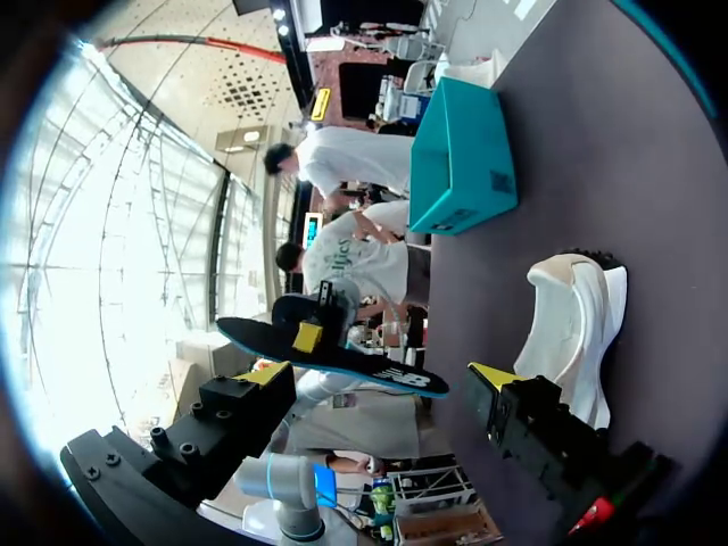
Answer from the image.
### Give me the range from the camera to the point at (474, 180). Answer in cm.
36.9 cm

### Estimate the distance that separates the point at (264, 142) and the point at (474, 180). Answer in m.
6.928 m

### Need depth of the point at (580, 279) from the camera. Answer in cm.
16.2 cm

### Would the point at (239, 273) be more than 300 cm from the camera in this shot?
Yep

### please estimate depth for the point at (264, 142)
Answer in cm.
524.1 cm

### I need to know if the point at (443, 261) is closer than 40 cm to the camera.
Nope

